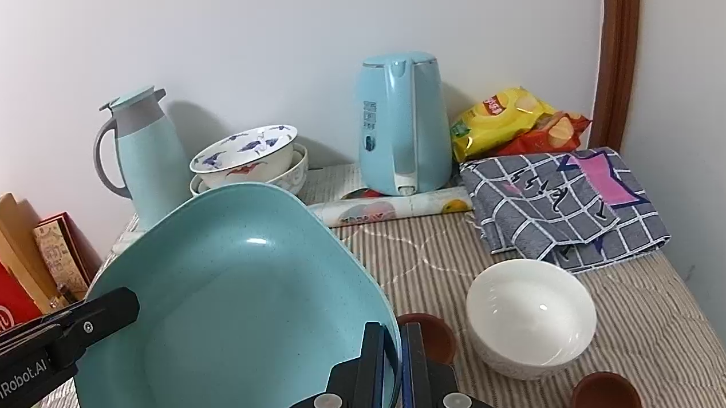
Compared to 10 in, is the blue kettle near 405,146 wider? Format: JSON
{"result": false}
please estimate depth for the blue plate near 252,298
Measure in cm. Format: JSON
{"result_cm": 15.2}
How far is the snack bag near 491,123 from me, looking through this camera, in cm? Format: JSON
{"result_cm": 52.2}
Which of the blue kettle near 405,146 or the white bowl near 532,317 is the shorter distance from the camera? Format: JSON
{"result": "white bowl"}
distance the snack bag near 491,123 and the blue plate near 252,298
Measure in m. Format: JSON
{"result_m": 0.482}
